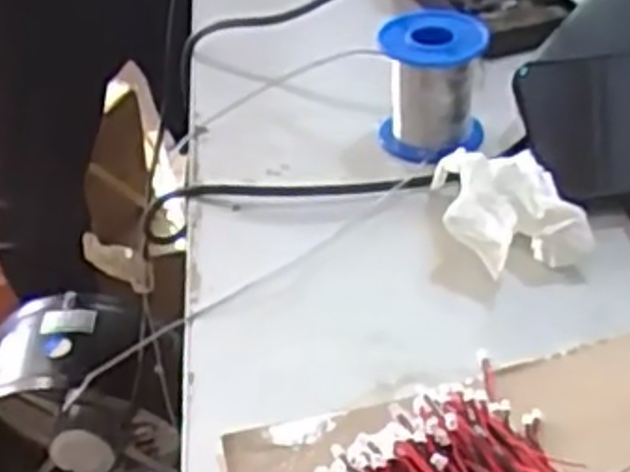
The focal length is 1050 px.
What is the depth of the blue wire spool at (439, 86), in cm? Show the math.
Edges: (432, 9), (432, 163)
True size ~ 7.8 cm
Size in pixels = 163 - 9 = 154 px
Distance from the camera = focal length * true size / size in pixels = 1050 * 7.8 / 154 = 53.2 cm
